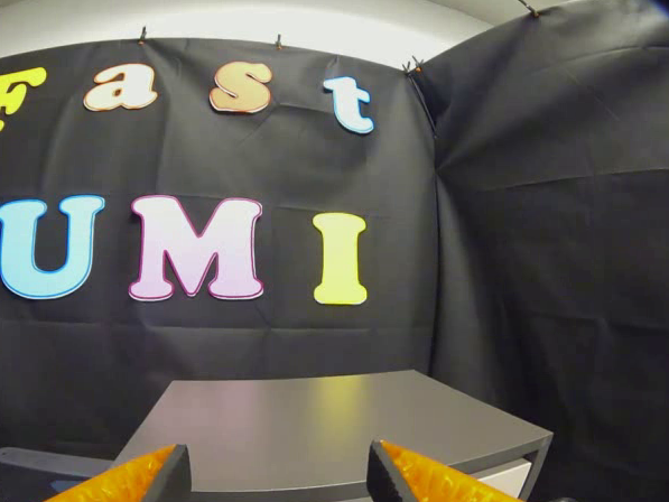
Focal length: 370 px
The point at x=398, y=151 lies at roughly 46.1 inches from the camera.
Comparing the point at x=559, y=477 and the point at x=262, y=403, the more distant object is the point at x=559, y=477.
Along the camera's viewing axis, the point at x=555, y=384 is 28.4 inches out.
The nearer to the camera, of the point at x=405, y=73 and the point at x=42, y=142, is the point at x=42, y=142.
The point at x=542, y=341 is at a depth of 30.9 inches.
